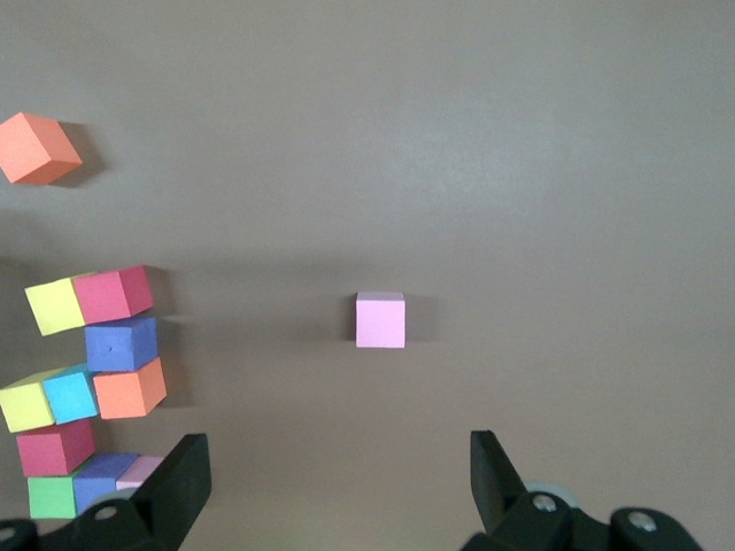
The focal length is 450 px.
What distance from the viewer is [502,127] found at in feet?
1.845

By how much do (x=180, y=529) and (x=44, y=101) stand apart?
2.150ft

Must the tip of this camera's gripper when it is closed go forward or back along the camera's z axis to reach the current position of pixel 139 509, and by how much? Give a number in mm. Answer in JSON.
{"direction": "back", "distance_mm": 50}

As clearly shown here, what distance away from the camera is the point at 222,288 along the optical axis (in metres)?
0.607

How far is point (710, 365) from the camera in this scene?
0.604 m

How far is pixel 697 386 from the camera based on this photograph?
610mm

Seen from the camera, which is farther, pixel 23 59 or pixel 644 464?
pixel 644 464

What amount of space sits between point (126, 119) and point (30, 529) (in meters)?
0.595

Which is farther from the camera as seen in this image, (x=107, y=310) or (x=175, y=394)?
(x=175, y=394)

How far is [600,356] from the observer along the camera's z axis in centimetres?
60.7

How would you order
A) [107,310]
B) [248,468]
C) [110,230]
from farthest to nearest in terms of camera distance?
[248,468], [110,230], [107,310]

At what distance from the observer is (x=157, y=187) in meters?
0.587

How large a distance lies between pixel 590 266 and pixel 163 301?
0.581 meters

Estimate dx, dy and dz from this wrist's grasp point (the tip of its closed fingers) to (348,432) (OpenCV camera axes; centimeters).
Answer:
(-2.0, 16.2, 47.1)

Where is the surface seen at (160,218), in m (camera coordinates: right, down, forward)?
(-0.282, -0.079, 0.594)

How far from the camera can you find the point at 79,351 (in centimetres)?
62.7

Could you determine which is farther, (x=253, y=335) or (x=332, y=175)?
(x=253, y=335)

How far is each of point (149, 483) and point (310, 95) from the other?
53.1 centimetres

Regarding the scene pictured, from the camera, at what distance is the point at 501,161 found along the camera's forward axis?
22.40 inches

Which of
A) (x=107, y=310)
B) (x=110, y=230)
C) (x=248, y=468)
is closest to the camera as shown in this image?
(x=107, y=310)

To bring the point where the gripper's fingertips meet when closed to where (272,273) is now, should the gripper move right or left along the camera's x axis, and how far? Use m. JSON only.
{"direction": "left", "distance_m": 0.121}

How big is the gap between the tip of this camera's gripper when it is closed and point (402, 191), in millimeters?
453

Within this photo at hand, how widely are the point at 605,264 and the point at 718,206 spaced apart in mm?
158

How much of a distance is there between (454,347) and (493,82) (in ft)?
1.141

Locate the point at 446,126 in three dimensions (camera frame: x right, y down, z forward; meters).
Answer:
(0.097, -0.192, 0.564)

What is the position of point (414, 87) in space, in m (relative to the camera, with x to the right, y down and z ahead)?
(0.055, -0.239, 0.558)

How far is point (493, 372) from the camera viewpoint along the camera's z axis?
0.615m
